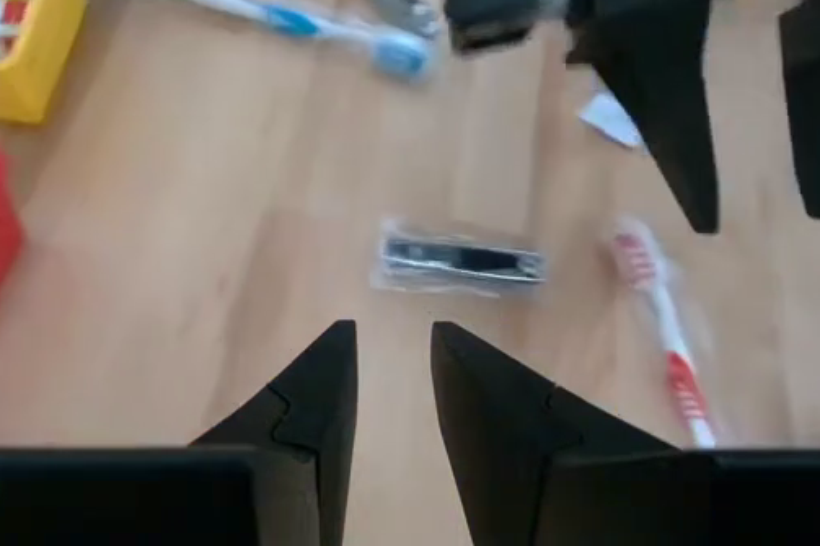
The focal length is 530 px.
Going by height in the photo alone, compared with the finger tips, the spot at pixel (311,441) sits lower.
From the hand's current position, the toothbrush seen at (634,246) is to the right.
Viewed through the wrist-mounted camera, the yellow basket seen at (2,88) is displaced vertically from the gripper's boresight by 0.05 meters up.
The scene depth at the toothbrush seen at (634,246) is 0.28 meters.
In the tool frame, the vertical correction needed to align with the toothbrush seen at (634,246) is 0.04 meters down.
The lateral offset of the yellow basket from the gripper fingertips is 0.16 meters left.
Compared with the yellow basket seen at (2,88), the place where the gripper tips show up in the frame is lower.
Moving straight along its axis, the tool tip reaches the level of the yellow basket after 0.14 meters.
